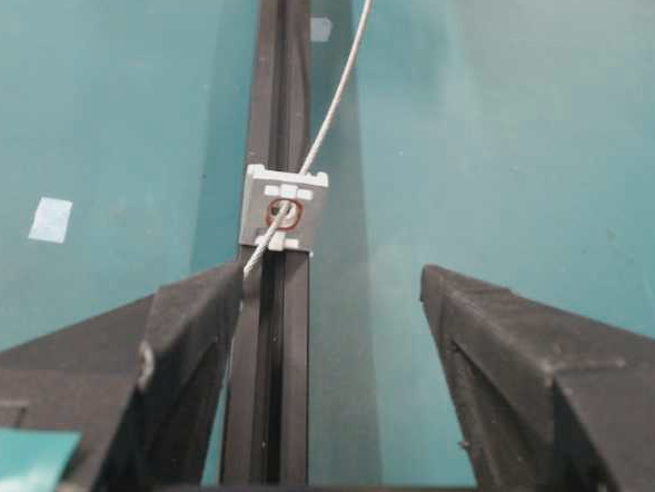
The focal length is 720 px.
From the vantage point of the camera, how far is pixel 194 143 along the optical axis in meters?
0.269

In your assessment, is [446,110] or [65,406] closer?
[65,406]

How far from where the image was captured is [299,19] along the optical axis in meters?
0.273

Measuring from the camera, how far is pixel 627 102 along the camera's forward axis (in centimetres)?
34.8

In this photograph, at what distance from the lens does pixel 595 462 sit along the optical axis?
7.2cm

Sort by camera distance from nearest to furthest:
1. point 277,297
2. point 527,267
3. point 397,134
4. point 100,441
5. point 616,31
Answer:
point 100,441 → point 277,297 → point 527,267 → point 397,134 → point 616,31

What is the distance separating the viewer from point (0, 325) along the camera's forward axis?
0.207 m

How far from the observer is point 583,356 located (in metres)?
0.088

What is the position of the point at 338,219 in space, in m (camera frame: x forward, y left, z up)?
(0.261, -0.004, 0.009)

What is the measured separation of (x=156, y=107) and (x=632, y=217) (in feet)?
0.640

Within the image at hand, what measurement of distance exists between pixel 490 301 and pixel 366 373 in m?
0.110

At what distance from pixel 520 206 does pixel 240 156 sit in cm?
11.1

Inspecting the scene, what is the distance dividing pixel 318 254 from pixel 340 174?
0.137 feet

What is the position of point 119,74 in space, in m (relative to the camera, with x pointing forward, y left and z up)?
(0.284, 0.082, 0.068)

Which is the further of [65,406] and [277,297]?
[277,297]

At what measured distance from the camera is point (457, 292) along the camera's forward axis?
0.126m

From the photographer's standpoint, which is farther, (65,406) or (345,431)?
(345,431)

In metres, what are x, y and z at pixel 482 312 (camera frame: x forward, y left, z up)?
(0.112, -0.024, -0.010)

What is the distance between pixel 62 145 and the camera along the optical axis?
0.836 ft

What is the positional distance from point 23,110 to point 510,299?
0.685 ft

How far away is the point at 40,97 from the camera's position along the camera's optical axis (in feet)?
0.876

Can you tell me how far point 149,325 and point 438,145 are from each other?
0.716 ft

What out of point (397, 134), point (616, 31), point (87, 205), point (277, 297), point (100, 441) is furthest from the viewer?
point (616, 31)
